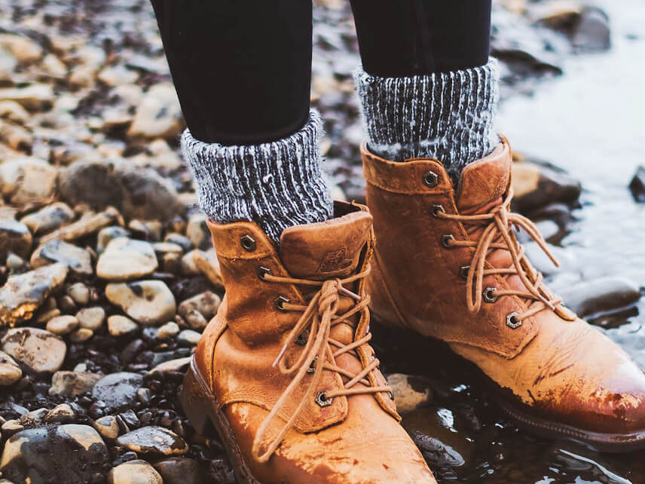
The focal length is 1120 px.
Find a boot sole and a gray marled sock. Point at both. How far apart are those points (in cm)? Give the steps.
Boot sole: pixel (525, 412), depth ≈ 93.0 cm
Gray marled sock: pixel (263, 179), depth ≈ 81.7 cm
Offset across the image ≈ 27.7 cm
Depth offset = 93.0 - 81.7 = 11.3 cm
Distance = √(offset across the image² + depth offset²) = √(27.7² + 11.3²) = 29.9 cm
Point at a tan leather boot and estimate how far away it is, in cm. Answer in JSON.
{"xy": [313, 393], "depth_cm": 84.1}
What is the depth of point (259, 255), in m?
0.831
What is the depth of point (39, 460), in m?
0.841
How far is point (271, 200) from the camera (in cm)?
82.6
